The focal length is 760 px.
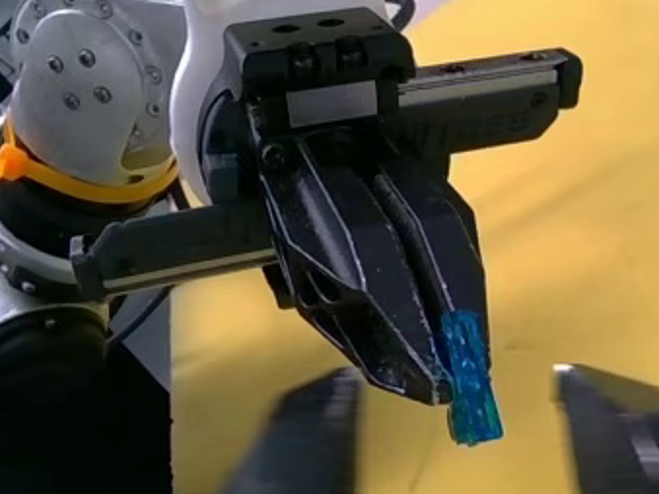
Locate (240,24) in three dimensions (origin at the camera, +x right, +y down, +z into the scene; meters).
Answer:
(-0.019, -0.048, 0.173)

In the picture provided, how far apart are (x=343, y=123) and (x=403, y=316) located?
0.063 m

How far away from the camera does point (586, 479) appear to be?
8.4 cm

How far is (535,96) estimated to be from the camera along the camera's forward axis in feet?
0.558

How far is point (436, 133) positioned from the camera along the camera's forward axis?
16.7 cm

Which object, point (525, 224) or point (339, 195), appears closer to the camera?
point (339, 195)

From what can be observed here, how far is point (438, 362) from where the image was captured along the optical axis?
105 mm

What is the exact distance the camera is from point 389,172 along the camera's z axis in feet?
0.489

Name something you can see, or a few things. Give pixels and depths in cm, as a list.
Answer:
- teal fuse (471,393): 10.1 cm

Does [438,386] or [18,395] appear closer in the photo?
[438,386]

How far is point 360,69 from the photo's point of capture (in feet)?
0.524

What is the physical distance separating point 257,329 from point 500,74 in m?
0.244

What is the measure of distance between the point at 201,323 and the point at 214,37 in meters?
0.260

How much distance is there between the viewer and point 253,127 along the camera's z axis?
16.4cm

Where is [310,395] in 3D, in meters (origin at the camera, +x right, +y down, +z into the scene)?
(-0.002, 0.017, 0.087)

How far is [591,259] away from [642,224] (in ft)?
0.080

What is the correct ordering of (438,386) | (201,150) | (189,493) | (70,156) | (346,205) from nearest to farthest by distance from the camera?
1. (438,386)
2. (346,205)
3. (201,150)
4. (70,156)
5. (189,493)

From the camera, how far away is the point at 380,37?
16.3 centimetres
